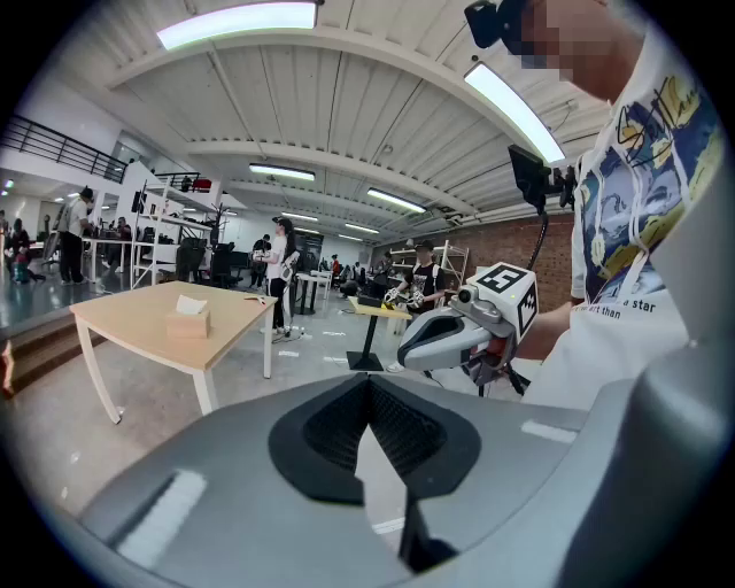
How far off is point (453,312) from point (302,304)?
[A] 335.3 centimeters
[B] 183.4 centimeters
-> A
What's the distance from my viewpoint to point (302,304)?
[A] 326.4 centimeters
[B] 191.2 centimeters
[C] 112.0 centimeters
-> A
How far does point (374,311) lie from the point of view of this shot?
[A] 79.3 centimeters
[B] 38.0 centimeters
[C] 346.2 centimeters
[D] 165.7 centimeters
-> D
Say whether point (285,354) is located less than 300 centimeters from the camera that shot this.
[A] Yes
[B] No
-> A
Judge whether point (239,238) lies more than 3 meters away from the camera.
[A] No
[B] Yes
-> B
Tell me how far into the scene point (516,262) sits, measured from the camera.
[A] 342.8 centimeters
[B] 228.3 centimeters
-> B
